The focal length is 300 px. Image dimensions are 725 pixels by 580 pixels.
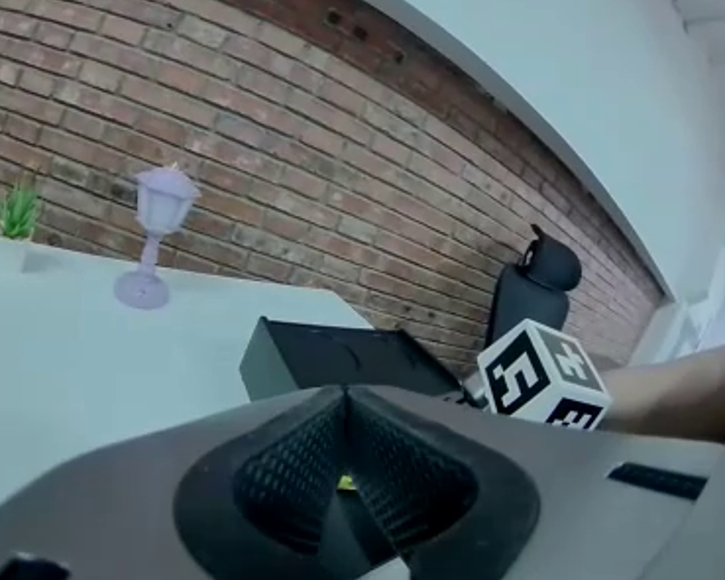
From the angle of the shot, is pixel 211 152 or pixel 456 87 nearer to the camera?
pixel 211 152

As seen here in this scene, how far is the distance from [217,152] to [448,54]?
612 millimetres

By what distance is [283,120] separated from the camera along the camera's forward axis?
58.7 cm

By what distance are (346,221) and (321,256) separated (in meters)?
0.114

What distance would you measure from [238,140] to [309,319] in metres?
0.426

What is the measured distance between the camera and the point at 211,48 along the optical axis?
45.8cm

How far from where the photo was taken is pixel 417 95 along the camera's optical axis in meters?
0.665

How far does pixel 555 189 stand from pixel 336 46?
36.46 inches

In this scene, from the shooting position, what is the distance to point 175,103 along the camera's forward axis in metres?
0.485

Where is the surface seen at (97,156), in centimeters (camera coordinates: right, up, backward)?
(-58.7, 27.8, -46.5)

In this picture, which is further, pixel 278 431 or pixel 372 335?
pixel 372 335

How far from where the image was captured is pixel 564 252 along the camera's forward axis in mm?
857

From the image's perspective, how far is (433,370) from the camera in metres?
0.406

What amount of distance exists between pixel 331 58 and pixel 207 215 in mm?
474

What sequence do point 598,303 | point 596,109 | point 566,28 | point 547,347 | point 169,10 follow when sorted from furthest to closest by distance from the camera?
point 598,303 > point 596,109 > point 566,28 > point 169,10 > point 547,347

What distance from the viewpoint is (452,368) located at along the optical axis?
3.816 ft

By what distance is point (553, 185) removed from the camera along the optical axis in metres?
0.973

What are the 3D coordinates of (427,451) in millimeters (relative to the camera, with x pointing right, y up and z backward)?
(16, -39, -69)

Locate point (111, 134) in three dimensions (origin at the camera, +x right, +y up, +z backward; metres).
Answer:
(-0.549, 0.323, -0.458)

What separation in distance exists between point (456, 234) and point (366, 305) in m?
0.354

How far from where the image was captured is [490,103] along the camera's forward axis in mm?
746

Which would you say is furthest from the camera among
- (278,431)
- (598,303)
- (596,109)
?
(598,303)

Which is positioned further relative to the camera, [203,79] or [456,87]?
[456,87]
